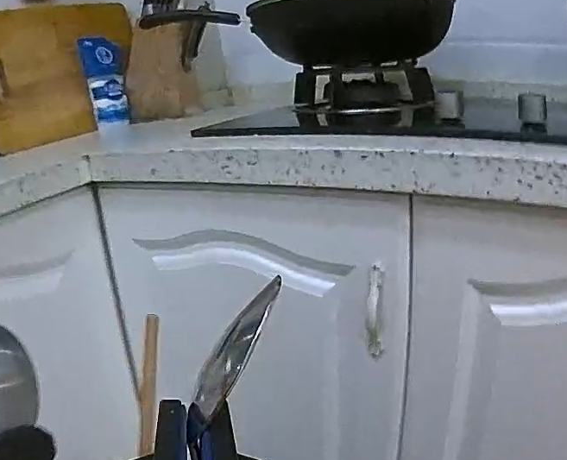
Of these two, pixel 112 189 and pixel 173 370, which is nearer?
pixel 112 189

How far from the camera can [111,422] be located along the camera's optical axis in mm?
800

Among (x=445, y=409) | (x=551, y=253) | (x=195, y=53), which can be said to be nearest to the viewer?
(x=551, y=253)

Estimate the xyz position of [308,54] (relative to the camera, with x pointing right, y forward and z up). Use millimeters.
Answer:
(44, 754, 256)

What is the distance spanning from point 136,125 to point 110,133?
0.073 meters

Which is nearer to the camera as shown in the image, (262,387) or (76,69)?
(262,387)

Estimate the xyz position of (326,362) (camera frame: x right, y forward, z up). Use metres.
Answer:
(0.055, 0.629, -0.158)

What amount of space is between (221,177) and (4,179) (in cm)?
27.2

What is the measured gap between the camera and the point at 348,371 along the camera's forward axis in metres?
0.616

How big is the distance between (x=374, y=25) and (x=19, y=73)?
639 mm

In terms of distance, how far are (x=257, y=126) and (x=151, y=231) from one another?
0.203 metres

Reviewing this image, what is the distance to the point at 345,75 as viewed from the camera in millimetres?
831

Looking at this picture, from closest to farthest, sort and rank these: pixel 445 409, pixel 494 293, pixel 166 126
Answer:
pixel 494 293 < pixel 445 409 < pixel 166 126

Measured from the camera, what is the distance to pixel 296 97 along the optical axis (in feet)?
2.887

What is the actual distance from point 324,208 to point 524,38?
643 millimetres

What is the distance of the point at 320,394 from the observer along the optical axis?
2.127ft

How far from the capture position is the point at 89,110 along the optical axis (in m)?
1.010

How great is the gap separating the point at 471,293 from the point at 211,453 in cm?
47.2

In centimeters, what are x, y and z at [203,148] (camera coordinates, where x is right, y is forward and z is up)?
(-8.9, 59.8, 9.3)

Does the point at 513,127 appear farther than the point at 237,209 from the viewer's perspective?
No

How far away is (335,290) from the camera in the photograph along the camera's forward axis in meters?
0.592

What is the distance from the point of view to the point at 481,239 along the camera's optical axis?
0.495 m

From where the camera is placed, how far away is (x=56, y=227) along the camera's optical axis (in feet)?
2.213
